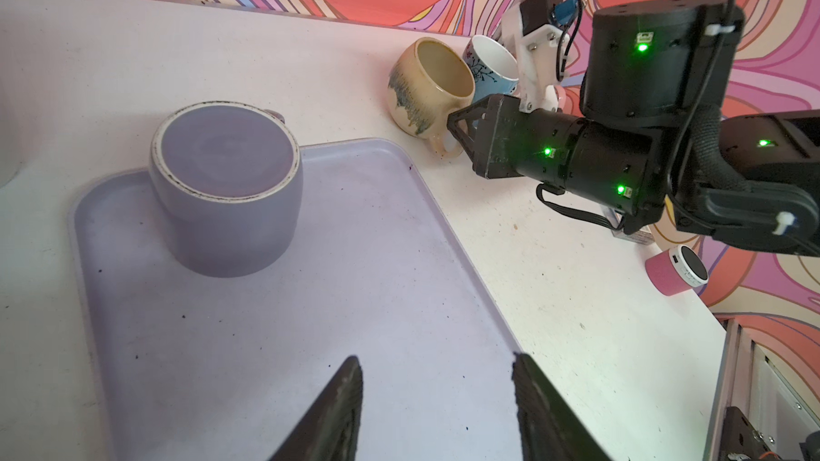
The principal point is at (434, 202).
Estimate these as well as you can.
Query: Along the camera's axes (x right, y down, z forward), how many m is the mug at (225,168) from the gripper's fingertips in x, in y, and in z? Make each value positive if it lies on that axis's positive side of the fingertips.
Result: (-0.124, -0.068, 0.084)
